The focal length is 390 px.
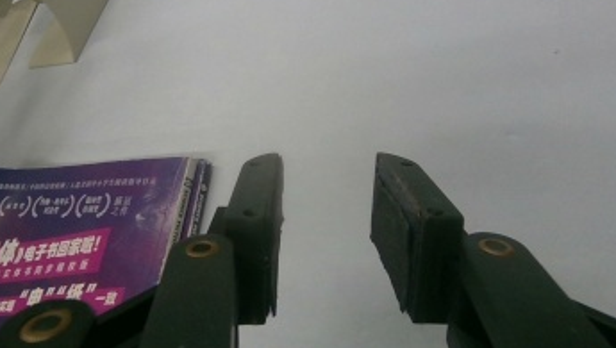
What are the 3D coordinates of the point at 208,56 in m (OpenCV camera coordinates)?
(-0.067, -0.079, 0.254)

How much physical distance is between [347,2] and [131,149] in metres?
0.164

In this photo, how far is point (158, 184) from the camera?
196 millimetres

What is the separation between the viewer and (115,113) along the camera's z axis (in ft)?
0.889

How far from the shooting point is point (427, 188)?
0.280 feet

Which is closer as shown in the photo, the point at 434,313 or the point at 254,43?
the point at 434,313

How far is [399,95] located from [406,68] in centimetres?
1.5

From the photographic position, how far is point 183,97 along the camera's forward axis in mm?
248

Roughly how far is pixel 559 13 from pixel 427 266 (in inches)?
6.02

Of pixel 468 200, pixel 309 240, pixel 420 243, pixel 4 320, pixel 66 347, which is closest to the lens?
pixel 66 347

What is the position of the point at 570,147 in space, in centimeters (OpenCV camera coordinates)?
(9.8, -1.0, 14.8)

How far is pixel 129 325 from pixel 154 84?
0.765ft

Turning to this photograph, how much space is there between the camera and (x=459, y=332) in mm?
72

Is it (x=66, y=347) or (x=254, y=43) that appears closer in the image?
(x=66, y=347)

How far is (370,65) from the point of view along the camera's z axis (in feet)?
0.652

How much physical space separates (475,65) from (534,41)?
25mm

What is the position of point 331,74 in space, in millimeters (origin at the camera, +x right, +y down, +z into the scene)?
(12, -54, 207)

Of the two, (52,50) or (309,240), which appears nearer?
(309,240)

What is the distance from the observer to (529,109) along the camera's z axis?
0.523ft

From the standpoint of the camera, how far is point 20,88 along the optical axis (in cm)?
34.7

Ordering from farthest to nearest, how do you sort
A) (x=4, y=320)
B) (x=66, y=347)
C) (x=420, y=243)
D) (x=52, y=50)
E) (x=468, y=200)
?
(x=52, y=50)
(x=4, y=320)
(x=468, y=200)
(x=420, y=243)
(x=66, y=347)

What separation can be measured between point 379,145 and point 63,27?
0.905 feet

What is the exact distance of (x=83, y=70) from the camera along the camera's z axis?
0.311m
